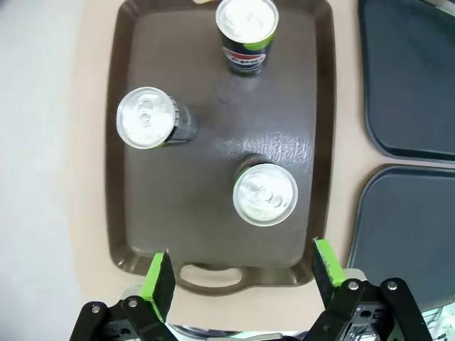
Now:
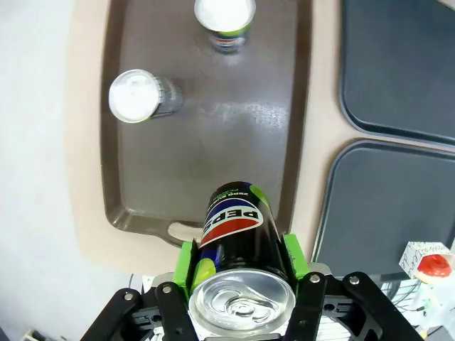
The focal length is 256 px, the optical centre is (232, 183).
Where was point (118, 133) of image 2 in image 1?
[125, 166]
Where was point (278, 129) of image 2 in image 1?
[303, 158]
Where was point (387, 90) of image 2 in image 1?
[411, 111]
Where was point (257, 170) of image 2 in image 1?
hidden
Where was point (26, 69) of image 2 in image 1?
[27, 92]
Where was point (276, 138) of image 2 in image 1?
[301, 168]
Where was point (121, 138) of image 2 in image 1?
[128, 170]
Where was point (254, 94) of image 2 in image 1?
[275, 120]
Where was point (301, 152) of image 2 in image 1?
[329, 182]
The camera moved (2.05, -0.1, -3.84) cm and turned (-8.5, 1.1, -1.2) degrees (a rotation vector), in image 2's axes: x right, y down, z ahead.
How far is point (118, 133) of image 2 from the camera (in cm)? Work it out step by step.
Match in image 1: (125, 166)
Lens distortion: too large to triangulate
Depth by eye ≈ 35.4 cm
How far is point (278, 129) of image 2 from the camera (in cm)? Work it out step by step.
Match in image 1: (303, 158)
Lens distortion: small
With the camera's turn undone = (303, 158) rotated by (8.5, -1.1, 1.2) degrees = (300, 121)
Disparity in x = 300 − 278 = 22 px
Pixels from centre = 300 − 232 = 68 px
Depth = (focal length × move right − pixels from centre × move ahead) ÷ disparity = (256 × 2.05 − 68 × (-3.84)) ÷ 22 = (524.8 − (-261.12)) ÷ 22 = 785.92 ÷ 22 = 35.7 cm
